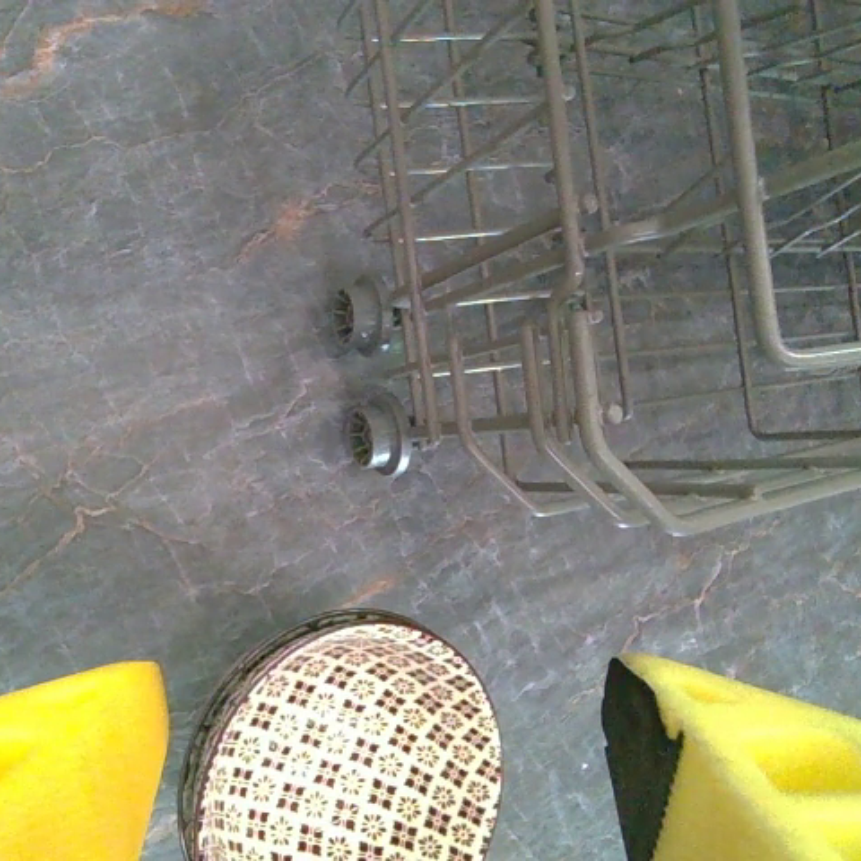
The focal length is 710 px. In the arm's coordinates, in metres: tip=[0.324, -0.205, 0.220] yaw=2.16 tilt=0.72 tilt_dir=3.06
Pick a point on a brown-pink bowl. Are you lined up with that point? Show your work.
Brown-pink bowl: pixel (347, 745)
Where the gripper would land if lowered straight down: (139, 566)
Offset right in the picture ≈ 0.071 m
Offset up in the picture ≈ -0.069 m
Picture right, in the arm's axes = (cos(yaw), sin(yaw)) = (cos(2.16), sin(2.16)) = (-0.556, 0.831)
Picture up, in the arm's axes = (-sin(yaw), cos(yaw)) = (-0.831, -0.556)
Move = offset right × picture right + offset up × picture up = 0.071 × (-0.556, 0.831) + (-0.069) × (-0.831, -0.556) = (0.018, 0.097) m
Goal = tip + move = (0.324, -0.205) + (0.018, 0.097) = (0.342, -0.108) m
Distance to move = √(0.018² + 0.097²) = 0.099 m
Lined up (within 0.02 m)? 0.099 ≥ 0.02, so no
